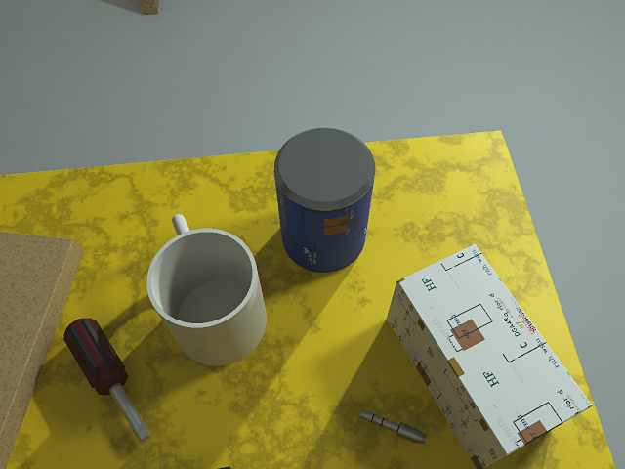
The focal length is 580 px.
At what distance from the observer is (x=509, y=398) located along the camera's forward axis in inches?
14.58

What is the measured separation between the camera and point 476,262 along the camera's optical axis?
418 millimetres

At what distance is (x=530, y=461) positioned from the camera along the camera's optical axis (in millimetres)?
422

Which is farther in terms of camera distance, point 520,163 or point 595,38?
point 595,38

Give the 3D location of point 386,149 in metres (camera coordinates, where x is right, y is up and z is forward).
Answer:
(0.072, 0.082, 0.562)

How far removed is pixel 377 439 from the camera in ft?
1.412

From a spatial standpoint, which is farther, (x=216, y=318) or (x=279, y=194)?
(x=216, y=318)

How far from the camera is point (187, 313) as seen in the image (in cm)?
47.7

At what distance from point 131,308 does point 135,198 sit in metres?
0.110

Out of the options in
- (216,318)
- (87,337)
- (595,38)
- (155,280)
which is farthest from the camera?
(595,38)

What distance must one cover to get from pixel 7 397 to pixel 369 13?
1.881 meters

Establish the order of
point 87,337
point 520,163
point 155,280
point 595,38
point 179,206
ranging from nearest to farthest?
point 155,280 → point 87,337 → point 179,206 → point 520,163 → point 595,38

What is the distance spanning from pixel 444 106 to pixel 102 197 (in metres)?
1.457

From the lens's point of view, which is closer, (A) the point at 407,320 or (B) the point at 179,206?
(A) the point at 407,320

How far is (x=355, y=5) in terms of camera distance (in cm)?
204.3

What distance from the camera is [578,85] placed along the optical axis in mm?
1848

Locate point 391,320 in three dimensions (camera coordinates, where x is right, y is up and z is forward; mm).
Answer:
(63, -70, 466)

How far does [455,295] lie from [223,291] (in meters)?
0.193

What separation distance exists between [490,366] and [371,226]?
18.0 centimetres

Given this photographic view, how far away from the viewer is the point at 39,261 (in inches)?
18.80

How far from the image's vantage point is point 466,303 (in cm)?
40.2

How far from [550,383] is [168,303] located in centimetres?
27.9

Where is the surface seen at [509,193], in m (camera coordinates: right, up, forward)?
(0.182, 0.038, 0.535)
